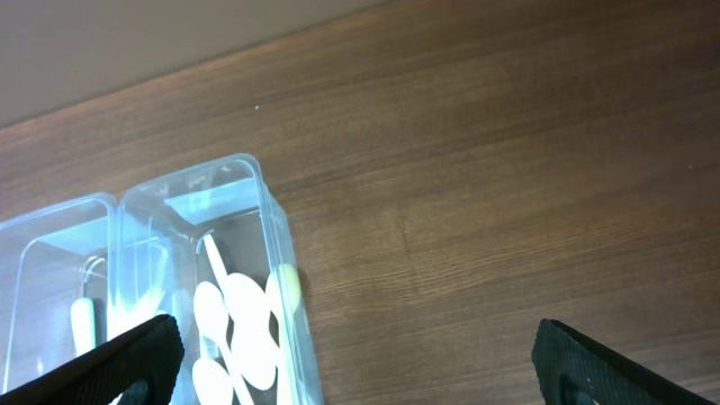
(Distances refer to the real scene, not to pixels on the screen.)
how far away is the spot at pixel (599,44) from the spot at pixel (512,387)
About 394 mm, straight-line.
Farther one, the spot at pixel (512,387) or the spot at pixel (300,164)?
The spot at pixel (300,164), it's more distant.
How far away does the spot at pixel (188,133) sit from the point where this was shot?
It's 464 mm away.
